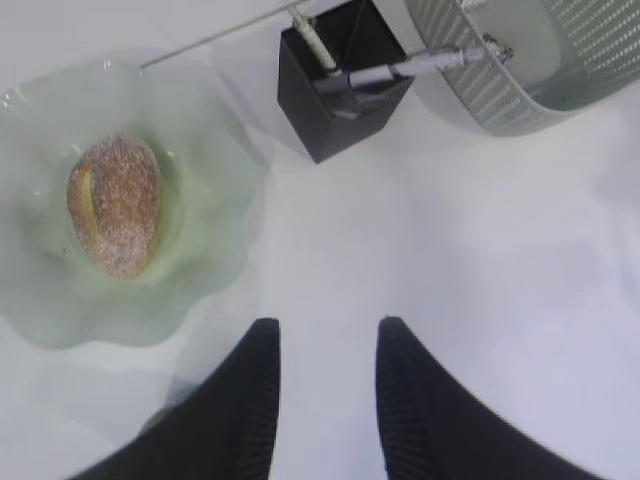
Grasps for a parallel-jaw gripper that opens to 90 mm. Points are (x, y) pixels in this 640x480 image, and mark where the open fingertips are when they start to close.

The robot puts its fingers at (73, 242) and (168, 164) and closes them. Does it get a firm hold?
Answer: Yes

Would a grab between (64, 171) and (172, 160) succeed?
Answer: Yes

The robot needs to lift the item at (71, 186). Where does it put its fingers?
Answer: [[61, 203], [176, 205]]

